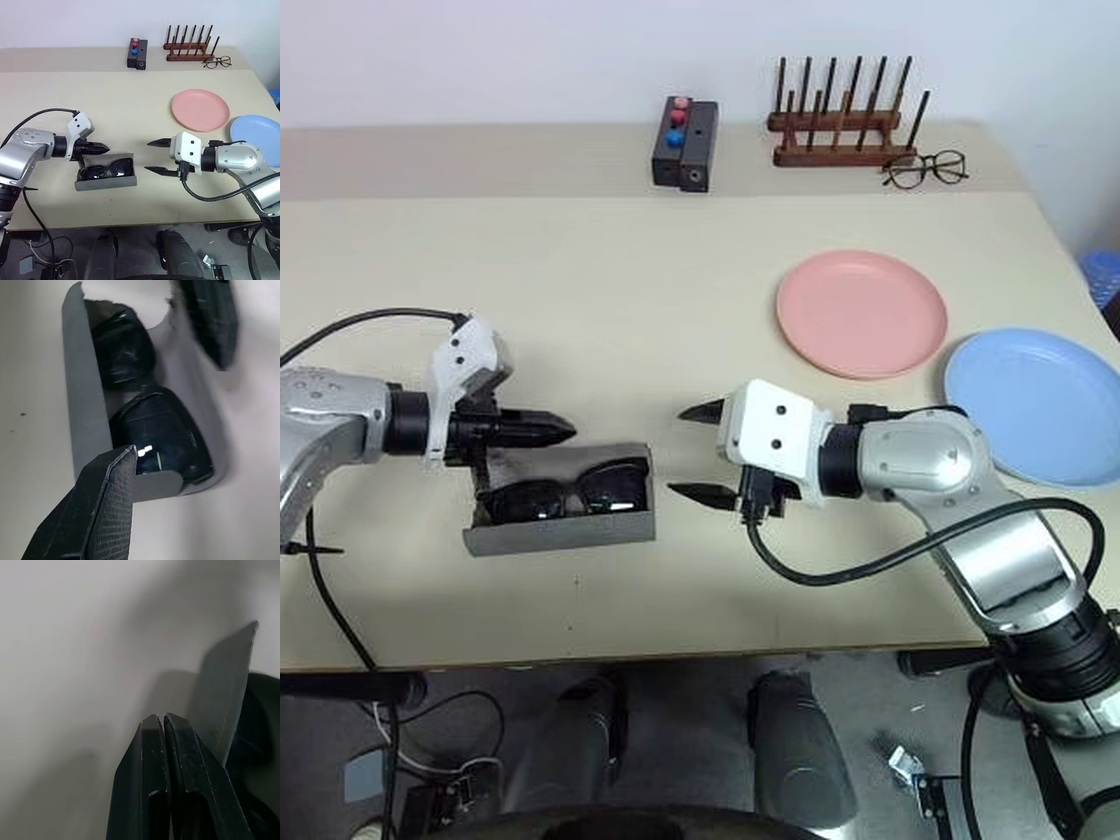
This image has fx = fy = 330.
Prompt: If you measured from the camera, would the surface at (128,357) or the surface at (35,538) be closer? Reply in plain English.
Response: Weighing the surface at (128,357) against the surface at (35,538) for camera distance, the nearer is the surface at (35,538).

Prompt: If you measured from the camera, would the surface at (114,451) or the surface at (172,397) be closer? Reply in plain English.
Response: Weighing the surface at (114,451) against the surface at (172,397) for camera distance, the nearer is the surface at (114,451).

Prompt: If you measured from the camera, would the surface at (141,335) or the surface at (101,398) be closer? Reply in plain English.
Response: Weighing the surface at (141,335) against the surface at (101,398) for camera distance, the nearer is the surface at (101,398).

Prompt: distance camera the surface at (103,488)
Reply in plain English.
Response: Judging by eye, the surface at (103,488) is 0.072 m from the camera.

